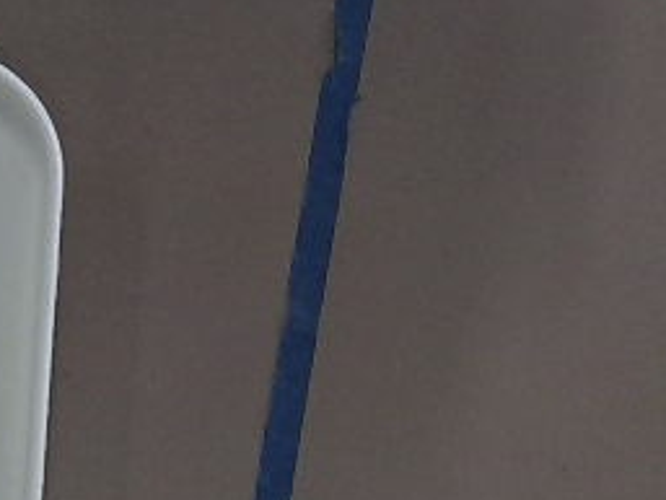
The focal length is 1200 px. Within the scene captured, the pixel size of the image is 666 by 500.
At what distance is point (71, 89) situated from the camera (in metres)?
0.327

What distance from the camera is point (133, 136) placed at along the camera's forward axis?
32.9 cm

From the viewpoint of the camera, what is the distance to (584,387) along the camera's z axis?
0.345 m

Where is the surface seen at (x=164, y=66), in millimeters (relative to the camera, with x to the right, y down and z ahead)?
(-46, -51, 331)

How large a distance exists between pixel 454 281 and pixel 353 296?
0.093 ft

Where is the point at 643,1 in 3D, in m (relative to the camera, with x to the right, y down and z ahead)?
(0.084, -0.068, 0.351)

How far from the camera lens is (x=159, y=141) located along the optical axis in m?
0.330

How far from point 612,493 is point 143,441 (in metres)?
0.132

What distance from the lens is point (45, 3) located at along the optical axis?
1.072ft

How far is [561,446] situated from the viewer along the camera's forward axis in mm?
343

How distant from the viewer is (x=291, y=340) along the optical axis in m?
0.333

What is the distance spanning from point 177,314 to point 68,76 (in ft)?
0.236

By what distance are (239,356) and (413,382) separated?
49mm

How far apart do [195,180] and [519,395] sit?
0.355ft

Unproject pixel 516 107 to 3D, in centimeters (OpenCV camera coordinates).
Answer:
(5.0, -3.9, 34.5)

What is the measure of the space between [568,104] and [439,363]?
0.080 metres

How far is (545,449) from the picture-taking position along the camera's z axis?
0.343 metres

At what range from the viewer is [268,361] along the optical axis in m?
0.332

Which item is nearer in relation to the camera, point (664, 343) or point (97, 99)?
point (97, 99)
